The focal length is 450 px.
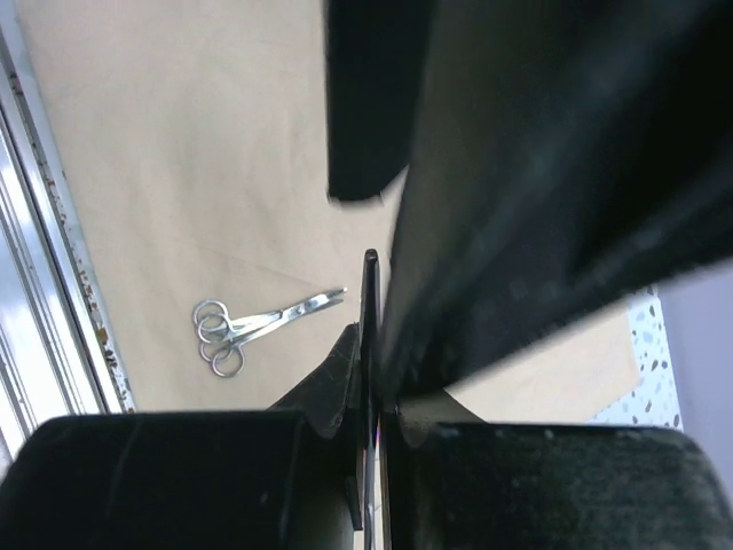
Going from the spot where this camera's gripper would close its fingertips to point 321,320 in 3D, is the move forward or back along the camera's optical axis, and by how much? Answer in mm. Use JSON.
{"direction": "forward", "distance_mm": 275}

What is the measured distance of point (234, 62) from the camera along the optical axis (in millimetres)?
388

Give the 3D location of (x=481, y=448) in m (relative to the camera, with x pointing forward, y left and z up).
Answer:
(0.032, -0.008, -0.012)

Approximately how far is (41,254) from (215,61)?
8.18 inches

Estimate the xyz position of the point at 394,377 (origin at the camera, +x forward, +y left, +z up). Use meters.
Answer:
(0.093, -0.004, -0.020)

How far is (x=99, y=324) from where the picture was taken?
341 millimetres

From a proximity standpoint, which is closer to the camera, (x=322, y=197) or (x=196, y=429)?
(x=196, y=429)

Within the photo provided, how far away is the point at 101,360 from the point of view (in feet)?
1.121

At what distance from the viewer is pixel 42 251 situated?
0.325 meters

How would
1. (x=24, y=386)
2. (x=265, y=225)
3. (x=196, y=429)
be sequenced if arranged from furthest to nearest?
(x=265, y=225)
(x=24, y=386)
(x=196, y=429)

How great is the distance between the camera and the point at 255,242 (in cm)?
39.6

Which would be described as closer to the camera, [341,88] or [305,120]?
[341,88]

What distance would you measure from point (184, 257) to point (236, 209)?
0.059 metres

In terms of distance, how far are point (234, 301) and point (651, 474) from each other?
0.383 meters

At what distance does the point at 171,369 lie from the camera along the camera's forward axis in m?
0.364

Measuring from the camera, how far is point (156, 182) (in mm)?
360

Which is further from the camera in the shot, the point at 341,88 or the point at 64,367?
the point at 64,367

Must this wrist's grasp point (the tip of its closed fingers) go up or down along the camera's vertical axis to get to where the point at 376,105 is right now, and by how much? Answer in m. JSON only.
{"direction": "up", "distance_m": 0.059}

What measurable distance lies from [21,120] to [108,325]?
0.159 m

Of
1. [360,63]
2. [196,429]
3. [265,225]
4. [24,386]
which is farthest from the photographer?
[265,225]

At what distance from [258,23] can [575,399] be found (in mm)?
567

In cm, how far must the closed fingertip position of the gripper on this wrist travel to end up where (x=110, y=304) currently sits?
28.1

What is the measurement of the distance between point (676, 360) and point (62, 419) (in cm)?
83.8

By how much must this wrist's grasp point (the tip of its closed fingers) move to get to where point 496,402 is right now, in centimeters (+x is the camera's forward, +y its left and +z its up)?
(37.6, -14.3, -12.3)

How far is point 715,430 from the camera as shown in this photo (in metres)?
0.689

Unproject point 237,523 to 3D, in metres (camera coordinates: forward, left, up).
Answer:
(0.029, 0.009, -0.016)

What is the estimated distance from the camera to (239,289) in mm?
389
